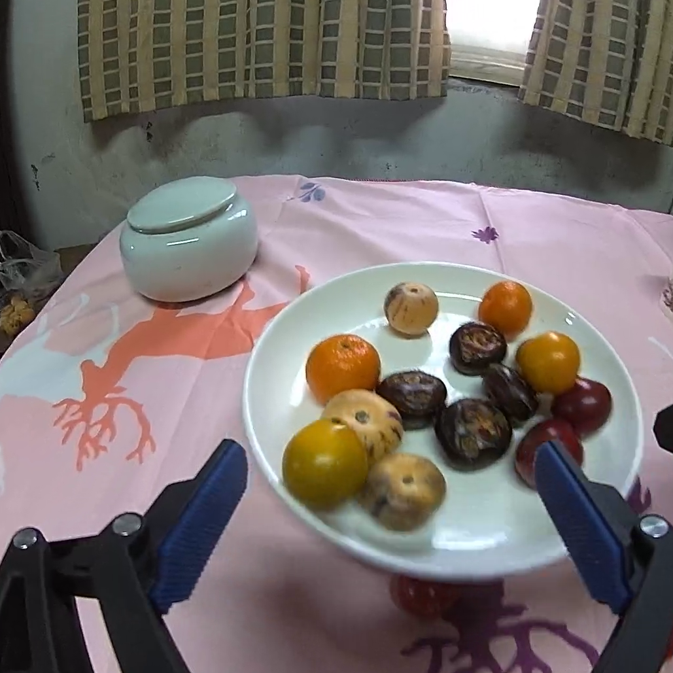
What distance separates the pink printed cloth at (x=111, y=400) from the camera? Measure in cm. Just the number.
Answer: 23.9
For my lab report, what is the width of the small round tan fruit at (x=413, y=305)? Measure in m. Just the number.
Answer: 0.040
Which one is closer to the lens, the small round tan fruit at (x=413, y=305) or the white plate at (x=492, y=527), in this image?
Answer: white plate
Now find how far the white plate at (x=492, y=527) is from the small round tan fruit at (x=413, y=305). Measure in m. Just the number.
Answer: 0.161
